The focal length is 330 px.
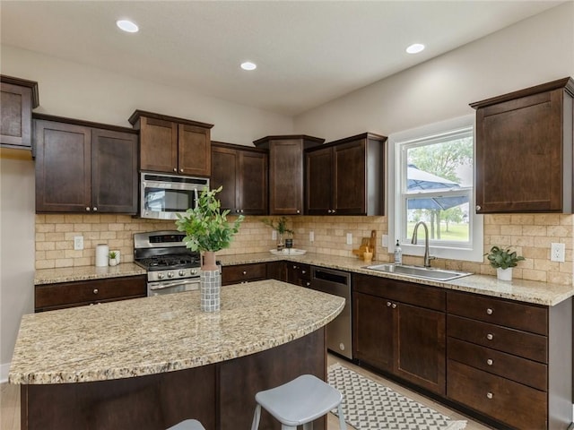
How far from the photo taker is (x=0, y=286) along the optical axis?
2.97 meters

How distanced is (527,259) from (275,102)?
132 inches

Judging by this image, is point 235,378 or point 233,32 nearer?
point 235,378

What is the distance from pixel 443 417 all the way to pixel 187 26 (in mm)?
3557

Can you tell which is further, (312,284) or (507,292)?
(312,284)

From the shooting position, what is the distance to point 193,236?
1612 millimetres

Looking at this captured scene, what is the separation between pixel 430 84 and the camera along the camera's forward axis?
10.5 ft

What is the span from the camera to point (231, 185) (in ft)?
13.4

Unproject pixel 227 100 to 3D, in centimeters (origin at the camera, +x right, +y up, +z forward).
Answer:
(-80, 153, 439)

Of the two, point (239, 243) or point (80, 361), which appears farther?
point (239, 243)

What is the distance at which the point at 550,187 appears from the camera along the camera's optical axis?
2.15 meters

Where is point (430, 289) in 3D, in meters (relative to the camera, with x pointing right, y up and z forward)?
(1.11, -0.58, 2.54)

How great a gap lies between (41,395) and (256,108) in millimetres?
4135

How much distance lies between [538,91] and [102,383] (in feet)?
9.76

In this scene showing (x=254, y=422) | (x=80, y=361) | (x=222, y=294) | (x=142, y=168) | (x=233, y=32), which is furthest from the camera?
(x=142, y=168)

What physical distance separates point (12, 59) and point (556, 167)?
14.8 feet

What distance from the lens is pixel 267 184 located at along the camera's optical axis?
431cm

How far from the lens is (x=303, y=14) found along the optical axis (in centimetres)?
249

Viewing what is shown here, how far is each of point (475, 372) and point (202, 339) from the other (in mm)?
2005

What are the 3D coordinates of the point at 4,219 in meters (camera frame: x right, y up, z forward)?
(-2.56, -0.04, 2.97)

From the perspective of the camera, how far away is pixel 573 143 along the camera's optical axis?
88.5 inches

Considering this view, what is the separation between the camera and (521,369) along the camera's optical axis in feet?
6.75

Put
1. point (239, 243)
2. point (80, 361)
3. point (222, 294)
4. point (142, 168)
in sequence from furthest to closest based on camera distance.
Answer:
point (239, 243) → point (142, 168) → point (222, 294) → point (80, 361)
